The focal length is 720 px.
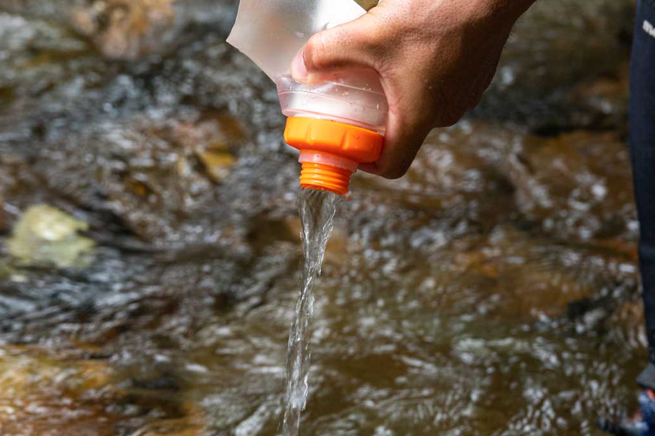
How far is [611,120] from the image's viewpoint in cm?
406

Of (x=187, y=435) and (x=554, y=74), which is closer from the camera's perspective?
(x=187, y=435)

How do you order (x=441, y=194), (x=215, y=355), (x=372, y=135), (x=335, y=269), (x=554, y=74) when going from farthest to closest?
(x=554, y=74), (x=441, y=194), (x=335, y=269), (x=215, y=355), (x=372, y=135)

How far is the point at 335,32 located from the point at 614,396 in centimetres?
147

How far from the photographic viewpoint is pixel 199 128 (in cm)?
392

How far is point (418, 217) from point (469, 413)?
1.32 m

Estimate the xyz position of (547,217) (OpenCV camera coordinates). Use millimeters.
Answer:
(990, -4, 3257)

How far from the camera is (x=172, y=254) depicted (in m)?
2.96

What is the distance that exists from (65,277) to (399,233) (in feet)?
4.49

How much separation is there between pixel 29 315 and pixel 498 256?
69.2 inches

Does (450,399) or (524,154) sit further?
(524,154)

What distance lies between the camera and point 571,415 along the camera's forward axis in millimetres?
2040

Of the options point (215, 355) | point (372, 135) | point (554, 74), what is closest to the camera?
point (372, 135)

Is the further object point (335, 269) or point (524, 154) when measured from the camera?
point (524, 154)

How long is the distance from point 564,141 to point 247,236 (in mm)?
1882

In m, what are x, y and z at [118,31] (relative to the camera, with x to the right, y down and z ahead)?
(-1.60, -1.43, 5.47)

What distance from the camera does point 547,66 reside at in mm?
4677

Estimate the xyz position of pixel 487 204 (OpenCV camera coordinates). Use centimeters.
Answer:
(75, -6, 335)

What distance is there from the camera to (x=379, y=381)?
7.03 feet

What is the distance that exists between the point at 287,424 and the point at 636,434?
94cm

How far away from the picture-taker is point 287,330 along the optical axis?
2.41 metres

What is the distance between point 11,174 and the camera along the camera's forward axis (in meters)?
3.40

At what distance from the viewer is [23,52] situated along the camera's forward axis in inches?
185
